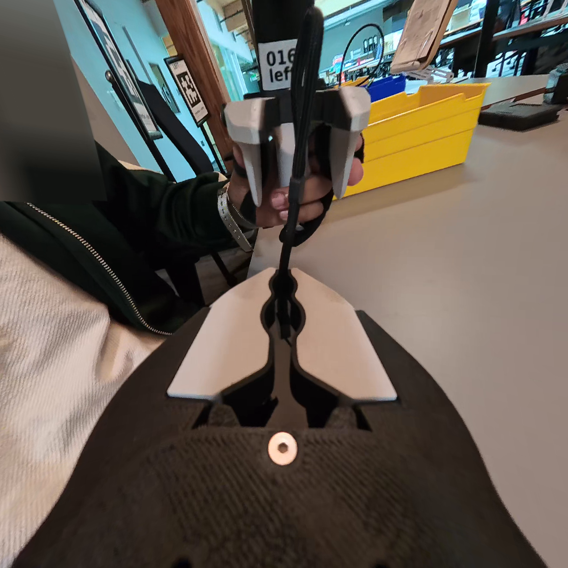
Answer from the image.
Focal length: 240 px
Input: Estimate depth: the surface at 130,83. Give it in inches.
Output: Its depth is about 25.9 in.
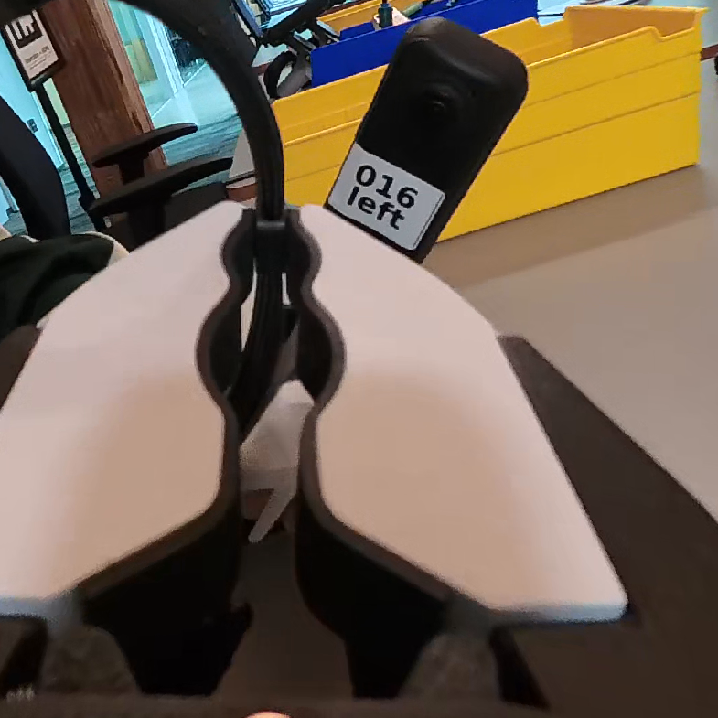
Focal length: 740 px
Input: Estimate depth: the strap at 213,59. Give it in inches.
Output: Its depth is about 4.2 in.
